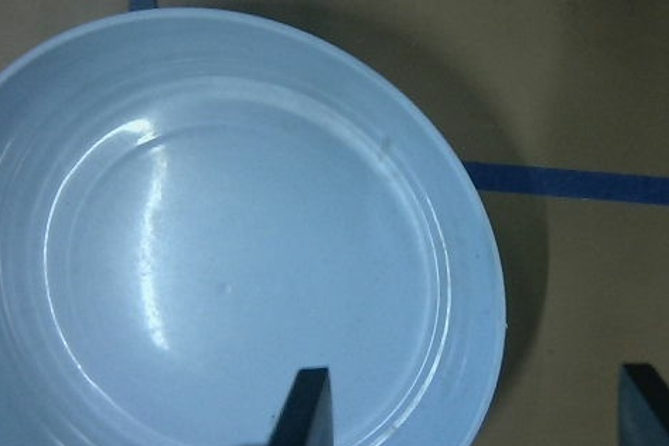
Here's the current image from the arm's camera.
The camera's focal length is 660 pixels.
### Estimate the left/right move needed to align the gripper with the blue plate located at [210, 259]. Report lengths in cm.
Left: 8.9 centimeters.

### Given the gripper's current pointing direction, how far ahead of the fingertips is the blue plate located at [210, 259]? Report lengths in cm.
7.9 centimeters.

